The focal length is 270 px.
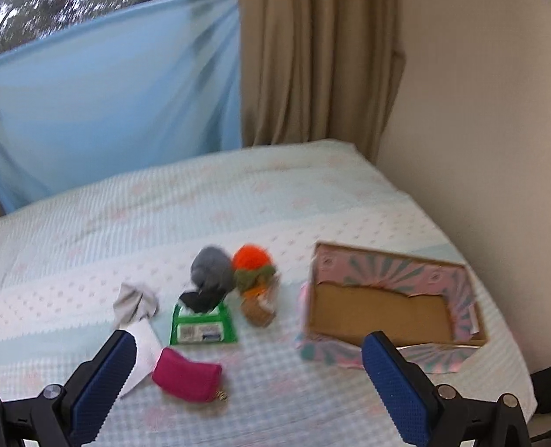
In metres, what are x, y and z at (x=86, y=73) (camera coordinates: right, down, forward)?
(-0.652, -0.581, 0.680)

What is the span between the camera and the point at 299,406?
0.328 m

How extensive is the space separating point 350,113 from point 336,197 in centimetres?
48.6

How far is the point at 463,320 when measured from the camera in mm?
379

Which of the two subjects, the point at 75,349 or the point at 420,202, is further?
the point at 420,202

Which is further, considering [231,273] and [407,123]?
[407,123]

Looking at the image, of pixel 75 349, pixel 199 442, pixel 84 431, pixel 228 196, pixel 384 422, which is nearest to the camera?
pixel 84 431

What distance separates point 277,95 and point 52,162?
3.007ft

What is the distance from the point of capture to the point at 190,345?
395 mm

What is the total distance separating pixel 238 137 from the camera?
1.062 metres

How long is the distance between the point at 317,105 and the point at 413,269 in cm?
71.5

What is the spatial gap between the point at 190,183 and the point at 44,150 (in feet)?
2.330

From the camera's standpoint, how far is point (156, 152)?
992 millimetres

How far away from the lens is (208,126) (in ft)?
3.307

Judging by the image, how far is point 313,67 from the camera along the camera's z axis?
0.828 meters

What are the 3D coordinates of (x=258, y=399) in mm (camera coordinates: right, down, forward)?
(-20, 259, 334)

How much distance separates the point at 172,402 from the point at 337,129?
3.463 feet

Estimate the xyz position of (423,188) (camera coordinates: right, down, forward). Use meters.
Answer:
(0.524, -0.137, 0.844)

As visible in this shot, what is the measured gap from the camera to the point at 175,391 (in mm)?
314

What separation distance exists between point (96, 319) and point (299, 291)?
400 mm

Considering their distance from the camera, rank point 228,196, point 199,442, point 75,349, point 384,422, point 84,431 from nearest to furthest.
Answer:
point 84,431
point 199,442
point 384,422
point 75,349
point 228,196

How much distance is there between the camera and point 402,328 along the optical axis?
1.393 feet

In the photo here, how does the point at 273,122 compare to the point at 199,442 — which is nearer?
the point at 199,442
